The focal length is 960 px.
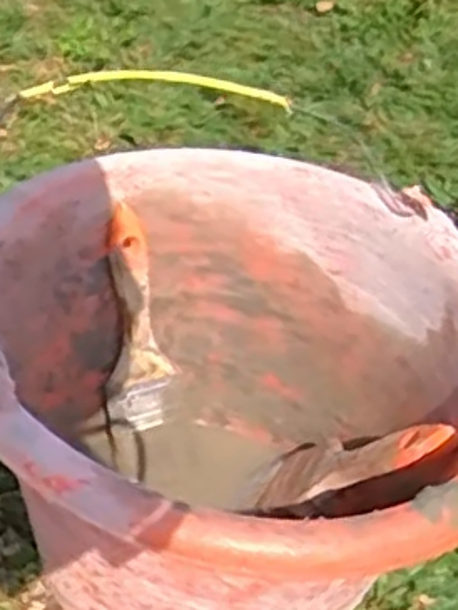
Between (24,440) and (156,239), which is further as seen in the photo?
(156,239)

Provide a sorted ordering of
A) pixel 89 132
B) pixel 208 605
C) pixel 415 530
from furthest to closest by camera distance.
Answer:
1. pixel 89 132
2. pixel 208 605
3. pixel 415 530

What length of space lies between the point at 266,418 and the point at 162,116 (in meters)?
0.508

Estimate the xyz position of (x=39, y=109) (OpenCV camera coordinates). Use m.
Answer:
(-0.209, -0.215, 1.046)

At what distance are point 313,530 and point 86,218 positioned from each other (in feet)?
0.862

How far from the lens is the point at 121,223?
0.559 m

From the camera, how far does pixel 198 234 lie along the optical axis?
59.0cm

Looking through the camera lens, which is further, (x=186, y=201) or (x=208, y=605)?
(x=186, y=201)

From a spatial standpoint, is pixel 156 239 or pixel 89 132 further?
pixel 89 132

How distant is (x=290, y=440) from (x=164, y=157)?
20.0 centimetres

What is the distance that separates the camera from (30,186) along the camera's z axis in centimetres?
52.8

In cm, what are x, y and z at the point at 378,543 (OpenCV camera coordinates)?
(5.5, 8.9, 36.3)

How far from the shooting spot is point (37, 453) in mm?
369

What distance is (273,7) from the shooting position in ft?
4.424

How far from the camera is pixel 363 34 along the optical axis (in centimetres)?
125.4

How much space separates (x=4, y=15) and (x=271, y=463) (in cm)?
80.6

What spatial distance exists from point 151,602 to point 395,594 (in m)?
0.195

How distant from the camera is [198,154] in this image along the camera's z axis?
573 mm

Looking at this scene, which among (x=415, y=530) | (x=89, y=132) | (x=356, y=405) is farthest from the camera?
(x=89, y=132)

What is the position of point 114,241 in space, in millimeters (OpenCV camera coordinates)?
(-68, -37, 563)

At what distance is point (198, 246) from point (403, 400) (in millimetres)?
153

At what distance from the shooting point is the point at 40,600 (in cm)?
54.0

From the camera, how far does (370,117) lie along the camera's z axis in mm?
1080
